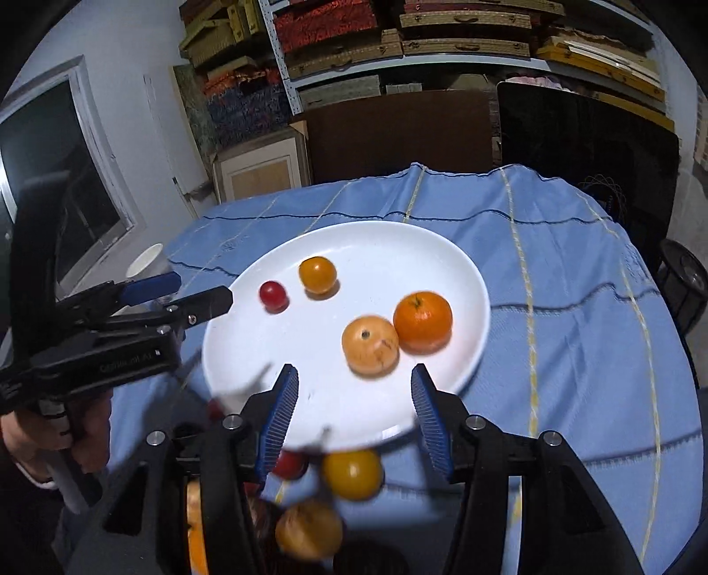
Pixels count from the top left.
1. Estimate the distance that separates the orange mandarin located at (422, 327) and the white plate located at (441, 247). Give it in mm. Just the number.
107
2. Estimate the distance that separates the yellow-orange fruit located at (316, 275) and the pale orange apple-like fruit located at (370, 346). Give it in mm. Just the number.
103
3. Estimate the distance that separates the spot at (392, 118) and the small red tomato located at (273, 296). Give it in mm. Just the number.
1062
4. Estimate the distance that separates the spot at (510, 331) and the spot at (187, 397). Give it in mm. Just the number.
310
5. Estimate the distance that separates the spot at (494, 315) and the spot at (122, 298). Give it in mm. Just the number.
310
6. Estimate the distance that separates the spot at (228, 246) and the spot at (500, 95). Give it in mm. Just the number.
1041
